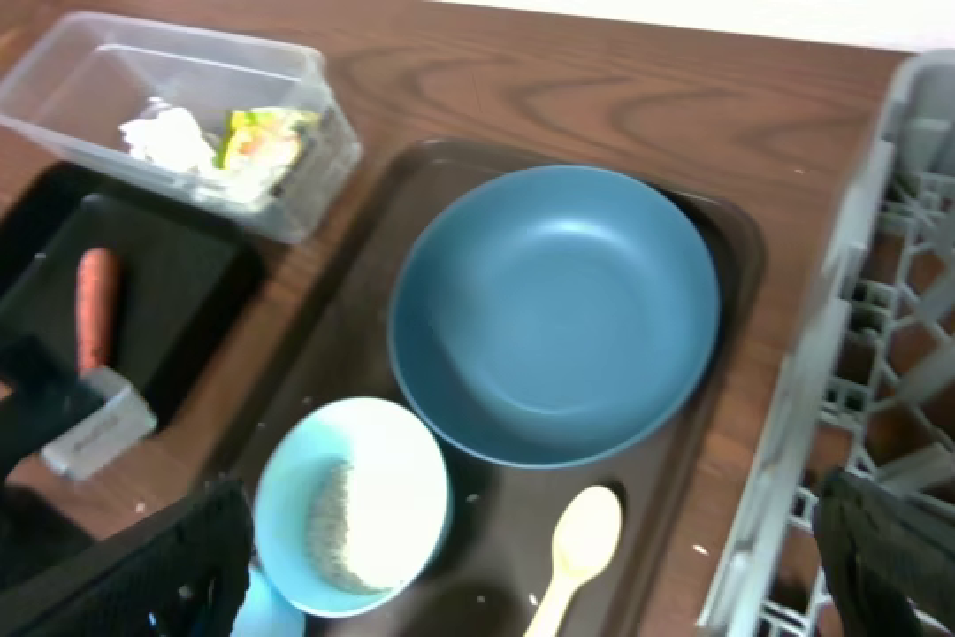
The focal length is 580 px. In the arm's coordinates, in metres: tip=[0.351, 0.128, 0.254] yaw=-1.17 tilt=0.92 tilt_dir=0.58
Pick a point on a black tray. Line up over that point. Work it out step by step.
Black tray: pixel (466, 600)
Spot straight below the gripper: (629, 585)
Gap right in the image: about -0.095 m
Gap up in the image: about -0.007 m
Image right, in the arm's axes = (cos(yaw), sin(yaw)) = (cos(-1.17), sin(-1.17)) = (0.390, -0.921)
Image up, in the arm's axes = (-sin(yaw), cos(yaw)) = (0.921, 0.390)
Move = gap right * image right + gap up * image up = -0.095 * (0.390, -0.921) + (-0.007) * (0.921, 0.390) = (-0.043, 0.085) m
New position = tip + move = (0.351, 0.128) + (-0.043, 0.085) = (0.308, 0.213) m
Distance to move = sqrt((-0.043)^2 + 0.085^2) = 0.095 m
Lined up before the move (within 0.02 m)? 0.095 >= 0.02, so no
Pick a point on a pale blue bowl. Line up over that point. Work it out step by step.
Pale blue bowl: pixel (356, 430)
Spot straight below the gripper: (629, 585)
Gap right in the image: about -0.161 m
Gap up in the image: about 0.088 m
Image right, in the arm's axes = (cos(yaw), sin(yaw)) = (cos(-1.17), sin(-1.17)) = (0.390, -0.921)
Image up, in the arm's axes = (-sin(yaw), cos(yaw)) = (0.921, 0.390)
Move = gap right * image right + gap up * image up = -0.161 * (0.390, -0.921) + 0.088 * (0.921, 0.390) = (0.018, 0.183) m
New position = tip + move = (0.351, 0.128) + (0.018, 0.183) = (0.369, 0.311) m
Distance to move = sqrt(0.018^2 + 0.183^2) = 0.184 m
Lined up before the move (within 0.02 m)? 0.184 >= 0.02, so no
